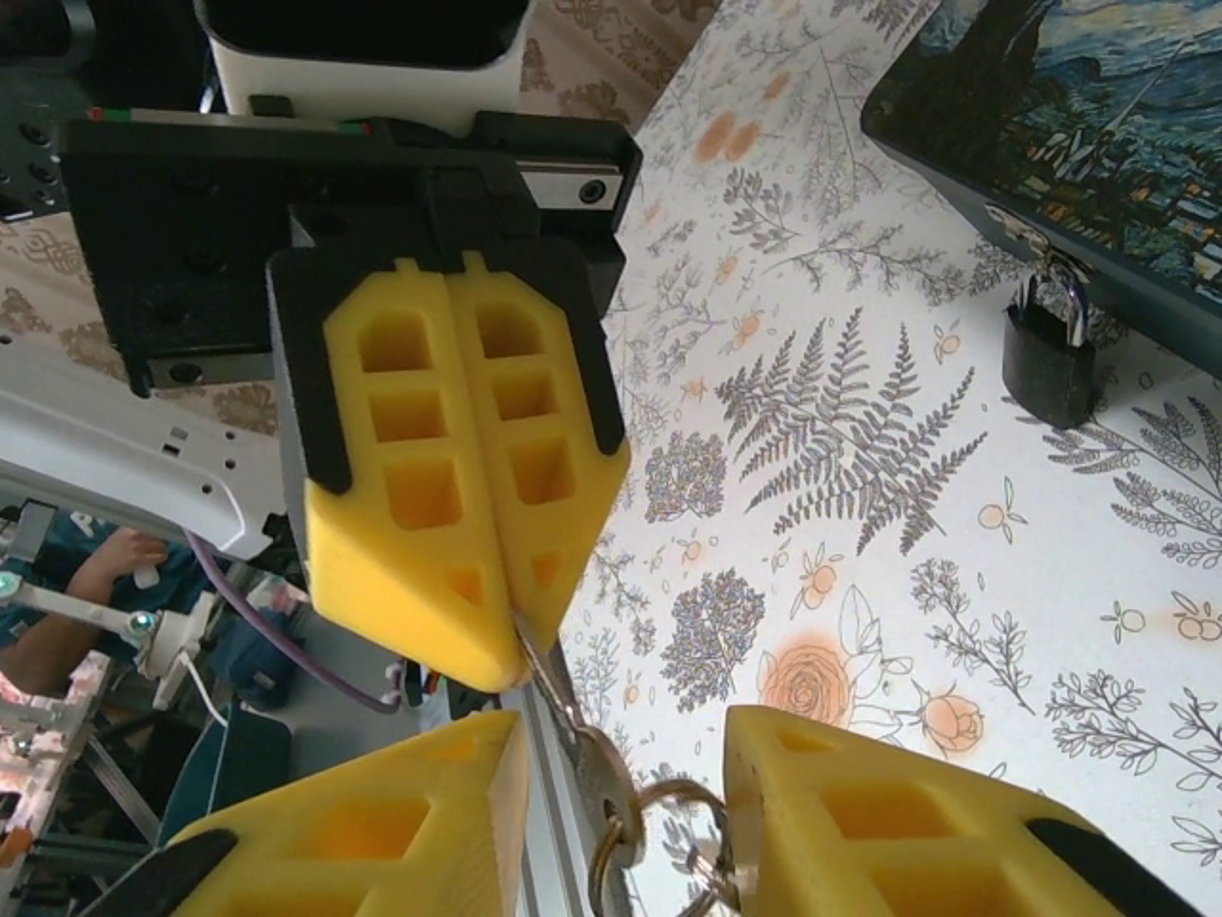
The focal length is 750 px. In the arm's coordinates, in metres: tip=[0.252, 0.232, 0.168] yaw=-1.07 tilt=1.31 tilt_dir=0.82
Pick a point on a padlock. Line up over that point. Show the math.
Padlock: pixel (1047, 367)
Spot straight below the gripper: (626, 742)
Offset right in the image ≈ 0.042 m
Offset up in the image ≈ 0.126 m
Image right, in the arm's axes = (cos(yaw), sin(yaw)) = (cos(-1.07), sin(-1.07)) = (0.480, -0.877)
Image up, in the arm's axes = (-sin(yaw), cos(yaw)) = (0.877, 0.480)
Move = offset right · image right + offset up · image up = 0.042 · (0.480, -0.877) + 0.126 · (0.877, 0.480) = (0.131, 0.024) m
New position = tip + move = (0.252, 0.232) + (0.131, 0.024) = (0.383, 0.256) m
Length of the move = √(0.131² + 0.024²) = 0.133 m
Already lined up (within 0.02 m)? 0.133 ≥ 0.02, so no
